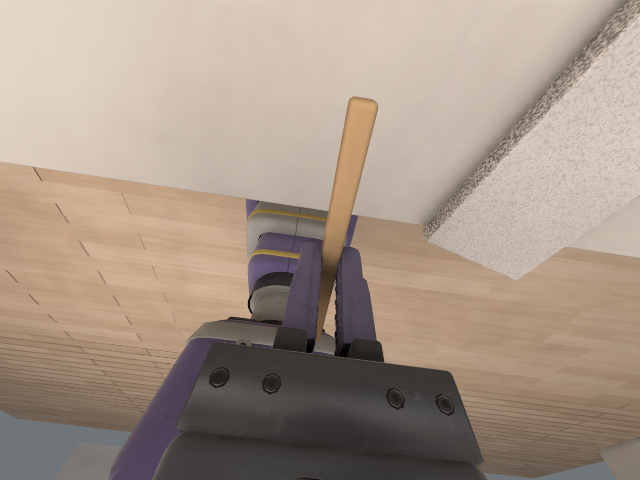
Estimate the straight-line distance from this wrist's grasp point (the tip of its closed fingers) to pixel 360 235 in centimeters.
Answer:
107.2

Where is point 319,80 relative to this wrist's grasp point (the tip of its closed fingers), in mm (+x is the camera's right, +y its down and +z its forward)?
(-6, -127, 44)

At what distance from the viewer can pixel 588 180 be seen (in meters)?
0.19

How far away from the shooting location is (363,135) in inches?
3.25

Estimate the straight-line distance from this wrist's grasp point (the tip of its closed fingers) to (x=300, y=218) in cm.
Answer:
32.4

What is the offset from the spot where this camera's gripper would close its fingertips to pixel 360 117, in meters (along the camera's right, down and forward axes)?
(0.008, -0.050, -0.051)

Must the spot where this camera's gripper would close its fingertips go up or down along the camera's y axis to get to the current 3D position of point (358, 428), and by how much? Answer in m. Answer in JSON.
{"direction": "down", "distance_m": 0.034}

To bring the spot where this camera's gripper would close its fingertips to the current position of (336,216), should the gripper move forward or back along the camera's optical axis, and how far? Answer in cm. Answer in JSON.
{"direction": "back", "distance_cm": 2.7}

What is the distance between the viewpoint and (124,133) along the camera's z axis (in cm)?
20.6

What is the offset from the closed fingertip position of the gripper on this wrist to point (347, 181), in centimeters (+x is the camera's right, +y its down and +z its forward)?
(0.6, -3.2, -3.7)

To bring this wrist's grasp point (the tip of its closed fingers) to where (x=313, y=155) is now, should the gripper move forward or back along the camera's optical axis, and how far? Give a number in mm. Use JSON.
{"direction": "forward", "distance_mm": 77}

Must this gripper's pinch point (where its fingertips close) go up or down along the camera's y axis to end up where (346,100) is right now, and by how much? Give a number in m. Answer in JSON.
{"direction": "up", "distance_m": 0.116}

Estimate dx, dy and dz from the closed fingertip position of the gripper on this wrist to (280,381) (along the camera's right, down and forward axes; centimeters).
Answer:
(-1.5, 2.7, -7.1)

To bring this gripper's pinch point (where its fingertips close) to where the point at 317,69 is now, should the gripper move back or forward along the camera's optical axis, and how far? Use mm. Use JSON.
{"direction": "forward", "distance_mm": 40}

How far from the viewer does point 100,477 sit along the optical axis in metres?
4.15

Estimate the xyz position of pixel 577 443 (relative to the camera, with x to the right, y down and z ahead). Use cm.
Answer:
(311.9, 246.5, 283.4)

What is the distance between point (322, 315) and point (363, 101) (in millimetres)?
117

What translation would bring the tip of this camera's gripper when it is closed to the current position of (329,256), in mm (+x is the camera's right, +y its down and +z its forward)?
(0, 0, -13)
